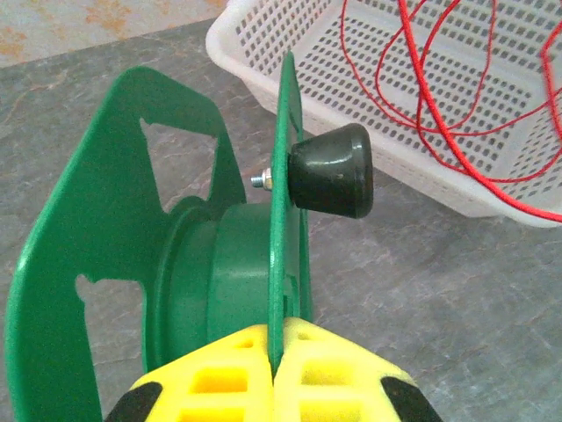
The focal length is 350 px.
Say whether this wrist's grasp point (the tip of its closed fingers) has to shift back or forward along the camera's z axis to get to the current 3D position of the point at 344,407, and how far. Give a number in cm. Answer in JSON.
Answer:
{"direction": "back", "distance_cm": 3.5}

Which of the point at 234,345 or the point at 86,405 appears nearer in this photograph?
the point at 234,345

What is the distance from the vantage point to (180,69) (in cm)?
45.3

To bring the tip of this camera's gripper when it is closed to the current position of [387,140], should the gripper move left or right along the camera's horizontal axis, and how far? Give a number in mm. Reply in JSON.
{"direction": "right", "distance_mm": 87}

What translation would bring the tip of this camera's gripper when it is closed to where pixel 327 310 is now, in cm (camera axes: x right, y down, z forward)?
(4.8, 6.1, 24.0)

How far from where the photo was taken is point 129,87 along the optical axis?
13.6cm

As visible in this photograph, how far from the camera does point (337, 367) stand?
0.233 ft

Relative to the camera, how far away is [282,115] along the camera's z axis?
105 mm

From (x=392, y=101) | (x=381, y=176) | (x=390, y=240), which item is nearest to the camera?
(x=390, y=240)

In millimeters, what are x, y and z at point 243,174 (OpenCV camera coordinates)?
(-37, -42, 391)

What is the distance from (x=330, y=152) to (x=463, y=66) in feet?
1.332

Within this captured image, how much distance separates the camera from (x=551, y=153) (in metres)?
0.306

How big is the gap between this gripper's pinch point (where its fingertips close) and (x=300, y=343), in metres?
0.018

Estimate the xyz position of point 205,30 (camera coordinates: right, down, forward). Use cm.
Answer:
(-9.9, -25.1, 47.5)

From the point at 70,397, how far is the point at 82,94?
0.454 metres

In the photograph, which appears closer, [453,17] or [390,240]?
[390,240]

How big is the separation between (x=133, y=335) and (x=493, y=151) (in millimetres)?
423

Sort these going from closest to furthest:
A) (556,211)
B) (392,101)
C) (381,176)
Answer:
(556,211)
(381,176)
(392,101)

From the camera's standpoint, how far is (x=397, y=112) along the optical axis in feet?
1.292

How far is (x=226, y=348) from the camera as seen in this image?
0.249 ft

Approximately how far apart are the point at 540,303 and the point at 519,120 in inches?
7.83

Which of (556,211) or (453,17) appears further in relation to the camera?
(453,17)

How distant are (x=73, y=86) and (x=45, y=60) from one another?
72mm

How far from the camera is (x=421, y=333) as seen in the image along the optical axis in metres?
0.320

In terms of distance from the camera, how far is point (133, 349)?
33.4 centimetres

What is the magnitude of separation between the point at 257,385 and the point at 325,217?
310 millimetres

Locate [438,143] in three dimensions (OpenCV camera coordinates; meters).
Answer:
(0.182, -0.077, 0.387)
